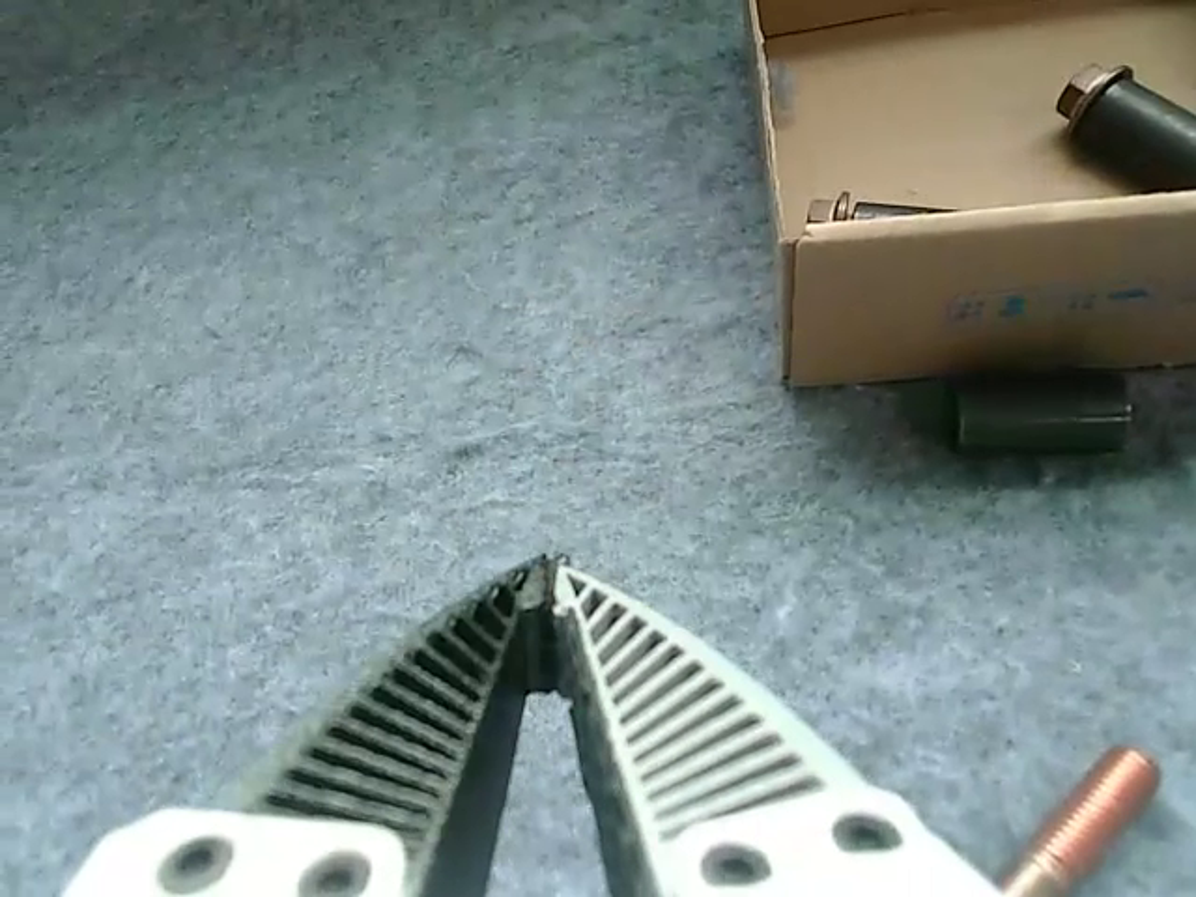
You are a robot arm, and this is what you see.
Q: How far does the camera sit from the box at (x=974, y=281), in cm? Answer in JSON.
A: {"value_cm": 17.6}
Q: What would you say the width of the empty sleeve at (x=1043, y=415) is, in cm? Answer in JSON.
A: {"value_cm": 1.7}
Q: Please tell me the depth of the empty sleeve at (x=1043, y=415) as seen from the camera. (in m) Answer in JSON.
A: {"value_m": 0.179}
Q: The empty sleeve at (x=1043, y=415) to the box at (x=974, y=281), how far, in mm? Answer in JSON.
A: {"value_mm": 32}
